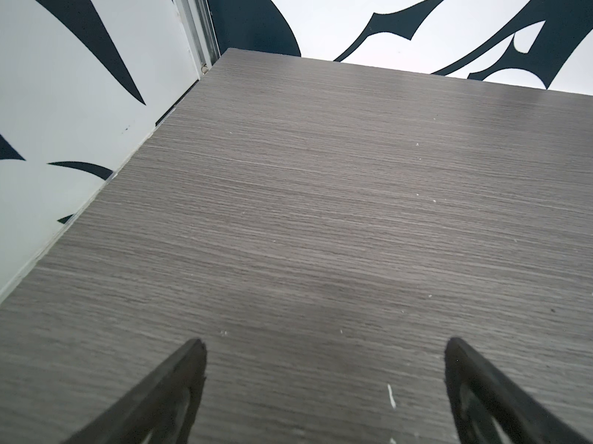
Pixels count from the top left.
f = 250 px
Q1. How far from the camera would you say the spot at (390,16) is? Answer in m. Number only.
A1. 0.338

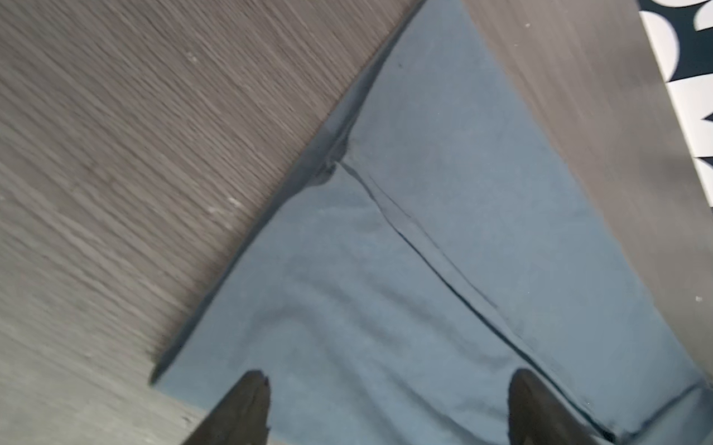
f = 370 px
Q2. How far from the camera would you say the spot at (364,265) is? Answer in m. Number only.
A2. 0.218

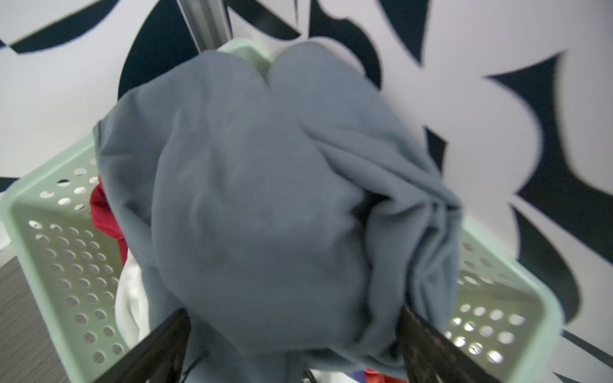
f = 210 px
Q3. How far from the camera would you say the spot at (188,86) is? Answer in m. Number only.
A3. 0.152

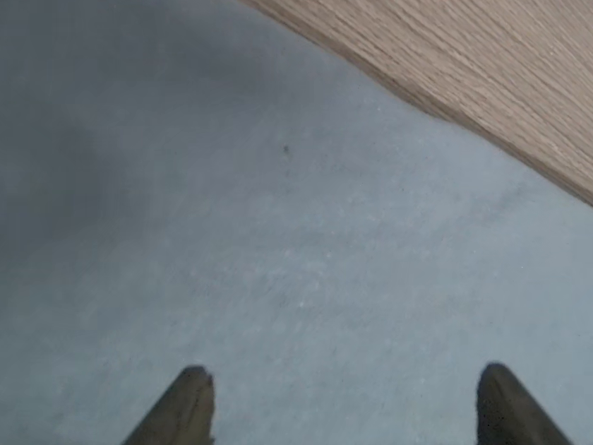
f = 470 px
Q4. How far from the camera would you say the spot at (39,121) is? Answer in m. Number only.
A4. 0.117

